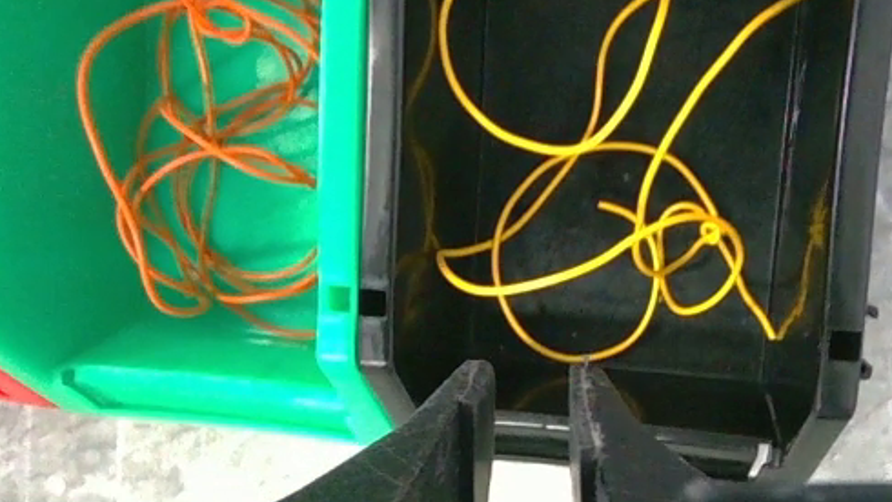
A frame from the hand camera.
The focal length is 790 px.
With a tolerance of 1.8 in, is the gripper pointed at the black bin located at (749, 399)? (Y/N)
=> N
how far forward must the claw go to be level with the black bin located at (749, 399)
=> 5.3 cm
